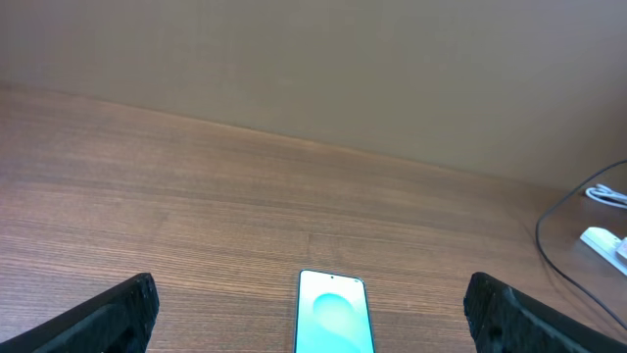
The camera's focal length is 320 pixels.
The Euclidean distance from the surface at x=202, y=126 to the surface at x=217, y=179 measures 0.176 meters.
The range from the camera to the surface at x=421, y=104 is 0.616 meters.
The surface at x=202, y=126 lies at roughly 0.569 meters from the camera.
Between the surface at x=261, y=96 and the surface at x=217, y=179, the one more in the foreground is the surface at x=217, y=179.
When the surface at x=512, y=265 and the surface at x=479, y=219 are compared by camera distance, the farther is the surface at x=479, y=219.
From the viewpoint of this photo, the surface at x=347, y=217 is 0.438 meters away.
